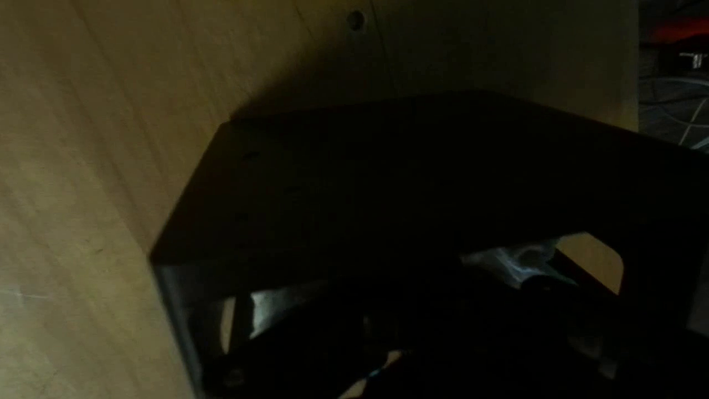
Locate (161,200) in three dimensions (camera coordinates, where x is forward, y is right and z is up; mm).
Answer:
(209, -100, 1)

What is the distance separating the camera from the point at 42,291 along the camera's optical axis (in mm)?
215

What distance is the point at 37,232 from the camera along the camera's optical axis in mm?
202

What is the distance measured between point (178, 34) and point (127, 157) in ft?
0.210

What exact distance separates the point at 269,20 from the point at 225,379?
16.0 centimetres

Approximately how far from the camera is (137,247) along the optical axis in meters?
0.216

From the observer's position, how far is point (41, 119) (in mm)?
184

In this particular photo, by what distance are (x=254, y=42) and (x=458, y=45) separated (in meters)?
0.103

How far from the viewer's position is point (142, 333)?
0.776ft

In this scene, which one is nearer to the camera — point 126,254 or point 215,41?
point 215,41

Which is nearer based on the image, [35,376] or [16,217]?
[16,217]

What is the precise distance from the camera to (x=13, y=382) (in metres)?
0.231

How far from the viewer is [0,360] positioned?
0.225 metres

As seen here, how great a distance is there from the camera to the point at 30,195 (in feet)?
0.641

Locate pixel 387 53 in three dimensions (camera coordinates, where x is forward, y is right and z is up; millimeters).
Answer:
(204, 16, 75)

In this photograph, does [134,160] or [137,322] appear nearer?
[134,160]

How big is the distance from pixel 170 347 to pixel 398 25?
22.4cm

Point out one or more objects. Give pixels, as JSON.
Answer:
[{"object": "towel", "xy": [515, 262]}]
